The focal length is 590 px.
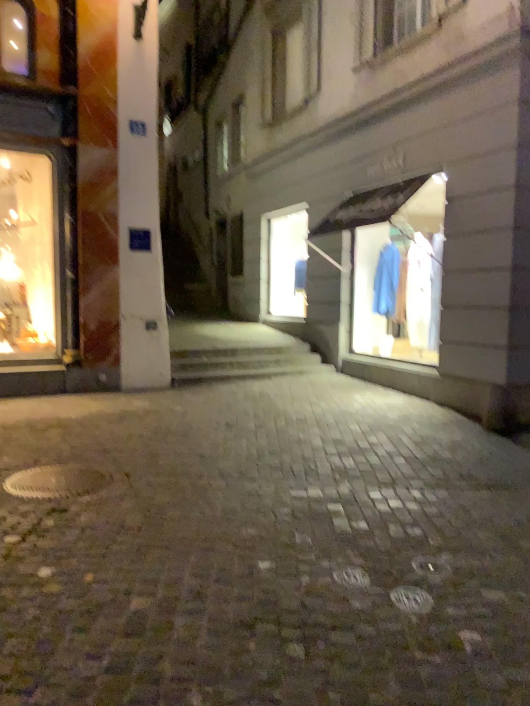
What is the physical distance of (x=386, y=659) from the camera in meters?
2.09

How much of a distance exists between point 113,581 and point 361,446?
2699 mm

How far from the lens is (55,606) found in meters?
2.38

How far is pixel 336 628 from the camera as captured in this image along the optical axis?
2264mm

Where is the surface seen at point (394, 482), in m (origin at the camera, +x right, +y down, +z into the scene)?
(0.88, 0.93, 3.95)

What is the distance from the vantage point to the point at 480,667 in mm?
2045

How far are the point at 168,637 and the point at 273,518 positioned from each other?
46.3 inches

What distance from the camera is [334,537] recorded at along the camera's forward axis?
3055mm

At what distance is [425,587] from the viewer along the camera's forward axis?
257cm

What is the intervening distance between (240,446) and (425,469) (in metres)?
1.45

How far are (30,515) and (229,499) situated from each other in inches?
44.7

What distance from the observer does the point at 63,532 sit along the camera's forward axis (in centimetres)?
307

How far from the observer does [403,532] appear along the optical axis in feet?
10.3

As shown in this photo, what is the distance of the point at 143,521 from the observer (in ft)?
10.6

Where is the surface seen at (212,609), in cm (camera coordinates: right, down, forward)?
(-21, 107, 238)

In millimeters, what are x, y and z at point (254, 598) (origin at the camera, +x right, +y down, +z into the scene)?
(-42, 1066, 2467)
